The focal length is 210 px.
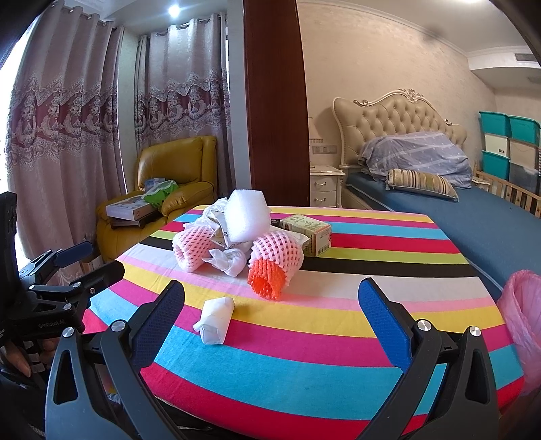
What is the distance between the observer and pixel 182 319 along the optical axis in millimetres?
243

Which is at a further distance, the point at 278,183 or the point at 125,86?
the point at 125,86

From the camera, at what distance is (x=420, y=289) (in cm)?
25.4

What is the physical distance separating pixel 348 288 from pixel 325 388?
160mm

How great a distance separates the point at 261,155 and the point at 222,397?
2.837ft

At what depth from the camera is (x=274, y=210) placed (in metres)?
0.623

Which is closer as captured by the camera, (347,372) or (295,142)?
(347,372)

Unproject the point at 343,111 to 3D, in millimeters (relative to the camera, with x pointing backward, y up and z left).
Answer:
(-1696, 1062, -668)

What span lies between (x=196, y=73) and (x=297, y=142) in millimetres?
1547

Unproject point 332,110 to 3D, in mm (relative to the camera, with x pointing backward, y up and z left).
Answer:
(-1771, 1097, -582)

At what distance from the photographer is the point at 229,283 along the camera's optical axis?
318 mm

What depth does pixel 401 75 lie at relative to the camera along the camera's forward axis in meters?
1.601

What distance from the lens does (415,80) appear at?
1.599 metres

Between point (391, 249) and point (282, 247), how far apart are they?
0.243m

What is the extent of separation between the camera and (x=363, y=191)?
5.189 feet

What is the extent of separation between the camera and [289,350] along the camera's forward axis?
19.9 centimetres

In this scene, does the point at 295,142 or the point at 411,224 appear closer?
the point at 411,224
